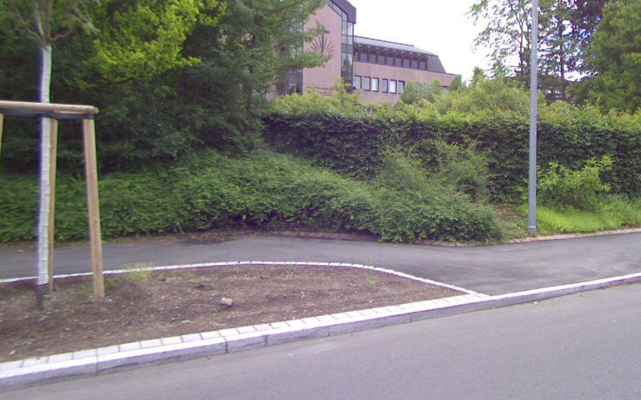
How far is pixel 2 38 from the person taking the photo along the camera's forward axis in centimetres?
788

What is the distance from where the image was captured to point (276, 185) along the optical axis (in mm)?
9810

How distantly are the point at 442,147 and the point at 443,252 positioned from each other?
3.21m

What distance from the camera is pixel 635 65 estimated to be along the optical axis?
2224cm

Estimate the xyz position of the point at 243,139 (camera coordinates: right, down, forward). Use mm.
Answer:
(-1709, -1323, 10976)

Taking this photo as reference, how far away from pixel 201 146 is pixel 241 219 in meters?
1.94

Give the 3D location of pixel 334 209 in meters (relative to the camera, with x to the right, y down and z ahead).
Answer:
(0.27, 0.17, 9.14)

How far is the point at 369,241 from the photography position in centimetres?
847

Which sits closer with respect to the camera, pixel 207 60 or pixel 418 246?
pixel 418 246

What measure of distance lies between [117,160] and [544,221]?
29.2 feet

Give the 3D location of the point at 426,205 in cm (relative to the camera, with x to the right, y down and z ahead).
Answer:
(197, 9, 873)

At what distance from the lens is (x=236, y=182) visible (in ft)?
32.3

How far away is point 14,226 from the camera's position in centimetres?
802

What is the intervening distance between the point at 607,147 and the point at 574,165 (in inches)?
38.4

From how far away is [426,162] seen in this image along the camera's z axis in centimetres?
1144

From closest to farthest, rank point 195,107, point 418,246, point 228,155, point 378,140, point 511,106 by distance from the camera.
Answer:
point 418,246 → point 195,107 → point 228,155 → point 378,140 → point 511,106

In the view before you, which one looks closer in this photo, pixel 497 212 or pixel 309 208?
pixel 309 208

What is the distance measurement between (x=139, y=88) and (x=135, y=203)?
2022 mm

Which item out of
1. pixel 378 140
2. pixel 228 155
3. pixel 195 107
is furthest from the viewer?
pixel 378 140

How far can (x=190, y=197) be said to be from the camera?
29.7 feet

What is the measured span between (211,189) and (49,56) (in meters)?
3.34

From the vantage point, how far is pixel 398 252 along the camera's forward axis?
742cm

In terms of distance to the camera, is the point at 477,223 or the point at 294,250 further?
the point at 477,223
